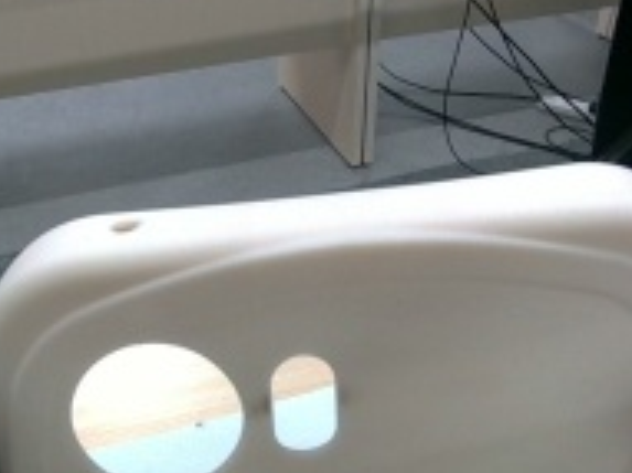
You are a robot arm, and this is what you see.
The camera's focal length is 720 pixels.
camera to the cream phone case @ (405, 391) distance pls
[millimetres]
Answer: 79 millimetres
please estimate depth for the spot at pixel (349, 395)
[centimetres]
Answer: 7.8 centimetres
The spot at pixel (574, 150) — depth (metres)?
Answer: 1.847 metres
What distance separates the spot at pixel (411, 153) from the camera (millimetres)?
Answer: 1871 millimetres
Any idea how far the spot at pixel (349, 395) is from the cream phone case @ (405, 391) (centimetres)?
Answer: 0.6 centimetres
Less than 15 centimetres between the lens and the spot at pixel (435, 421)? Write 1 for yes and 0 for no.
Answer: 1
